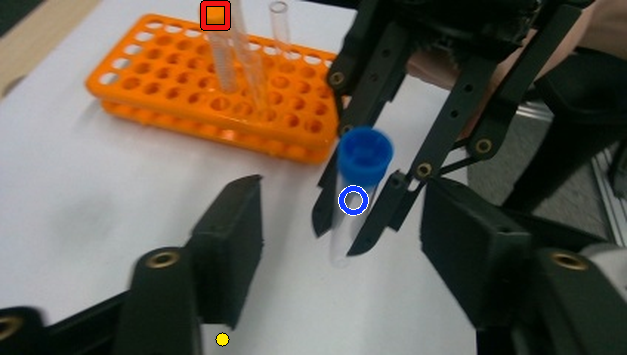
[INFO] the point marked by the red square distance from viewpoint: 23 centimeters.
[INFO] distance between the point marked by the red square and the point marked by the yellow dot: 24 centimeters.
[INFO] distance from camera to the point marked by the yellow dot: 24 centimeters.
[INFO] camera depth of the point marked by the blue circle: 12 centimeters.
